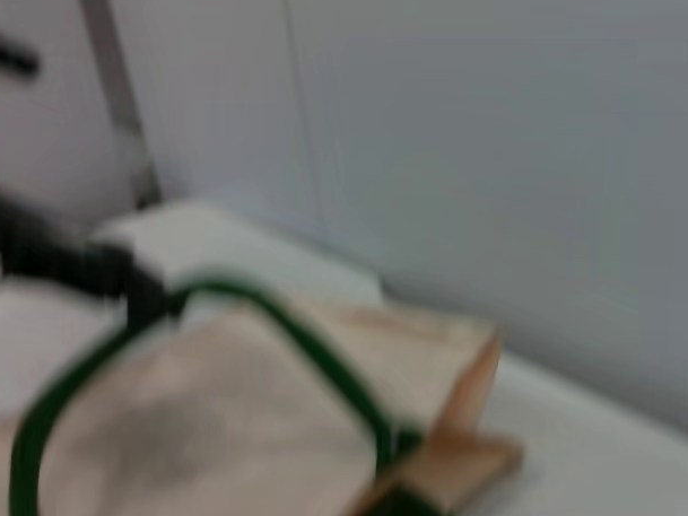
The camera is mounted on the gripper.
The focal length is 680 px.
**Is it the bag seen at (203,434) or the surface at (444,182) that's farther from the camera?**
The surface at (444,182).

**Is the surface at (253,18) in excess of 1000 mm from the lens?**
No.

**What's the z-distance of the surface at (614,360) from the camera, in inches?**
17.0 in.

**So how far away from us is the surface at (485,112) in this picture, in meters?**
0.439 m.

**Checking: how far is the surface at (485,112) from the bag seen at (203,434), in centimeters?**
26.7 cm.

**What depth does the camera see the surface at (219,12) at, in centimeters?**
65.4 cm.

